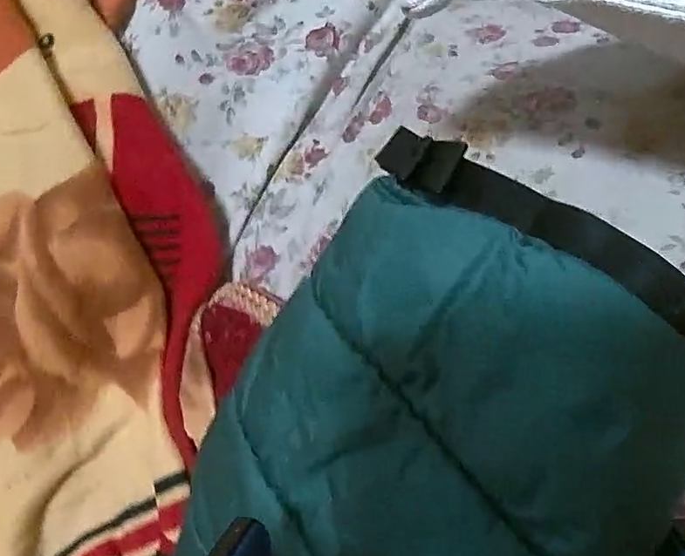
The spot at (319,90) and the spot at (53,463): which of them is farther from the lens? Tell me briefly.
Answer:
the spot at (319,90)
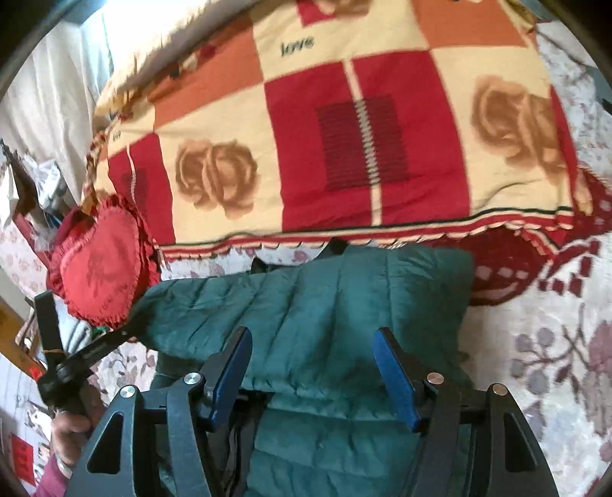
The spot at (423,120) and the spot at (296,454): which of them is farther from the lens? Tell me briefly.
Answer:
the spot at (423,120)
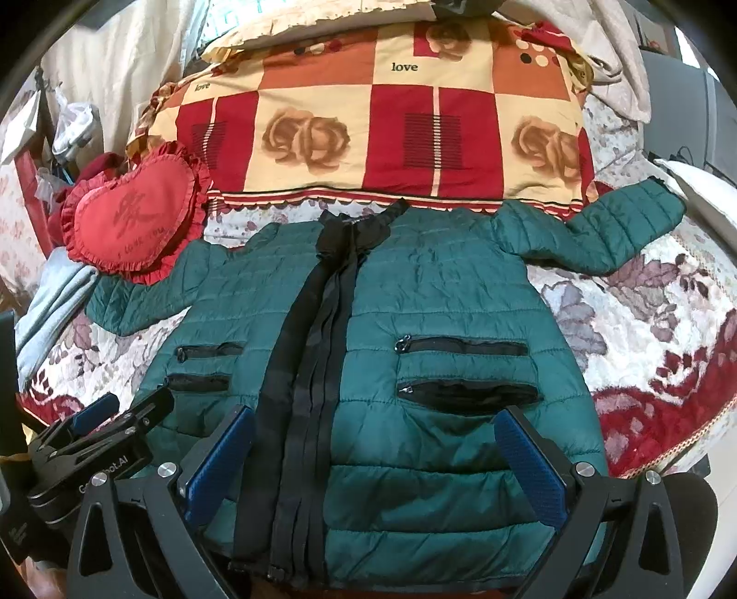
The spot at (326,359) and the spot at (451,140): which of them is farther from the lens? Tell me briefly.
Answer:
the spot at (451,140)
